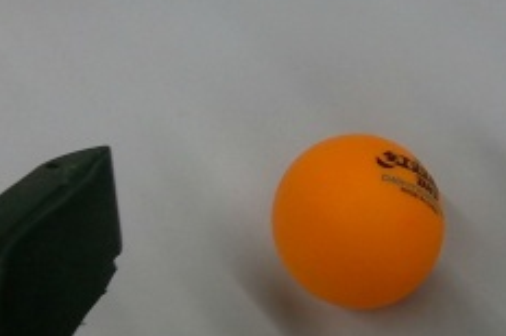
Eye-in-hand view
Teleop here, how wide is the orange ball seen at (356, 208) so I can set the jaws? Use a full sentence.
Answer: The width of the orange ball seen at (356, 208) is 3.8 cm.
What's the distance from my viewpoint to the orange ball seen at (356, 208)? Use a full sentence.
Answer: Along the camera's viewing axis, the orange ball seen at (356, 208) is 9.6 cm out.
